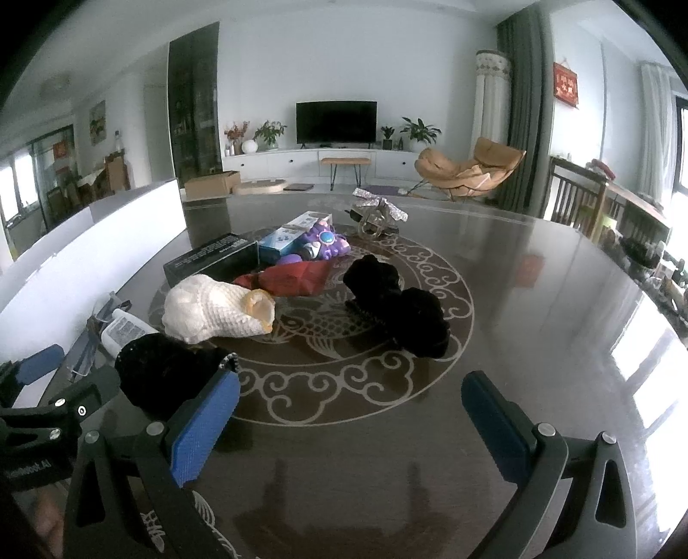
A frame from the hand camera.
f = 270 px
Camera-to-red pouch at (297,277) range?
About 23.6 cm from the camera.

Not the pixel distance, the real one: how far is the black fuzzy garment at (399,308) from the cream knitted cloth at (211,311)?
approx 14.0 cm

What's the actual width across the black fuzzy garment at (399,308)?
Close to 3.9 cm.

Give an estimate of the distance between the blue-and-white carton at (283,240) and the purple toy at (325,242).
Looks like 4.8 cm.

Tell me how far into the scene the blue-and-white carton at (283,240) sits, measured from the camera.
About 29.0 cm.

